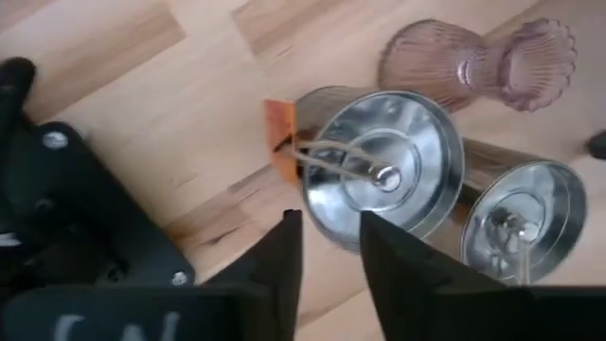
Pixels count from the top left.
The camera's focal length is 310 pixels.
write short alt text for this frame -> Black gripper above metal containers and pink glass on a wooden surface.
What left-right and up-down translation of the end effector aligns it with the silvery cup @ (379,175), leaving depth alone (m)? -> Roughly 0.022 meters to the right and 0.008 meters up.
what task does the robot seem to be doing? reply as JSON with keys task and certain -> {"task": "possibly reaching for a metal container on the wooden surface", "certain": false}
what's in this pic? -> A wrist-camera view looking down at two shiny metal cup-like containers, one with an orange tag, and a pinkish ribbed glass piece on a wooden surface, with dark gripper fingers at the bottom edge.
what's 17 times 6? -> It's 102
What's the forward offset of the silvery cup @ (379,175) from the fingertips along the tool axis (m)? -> Still 0.031 meters.
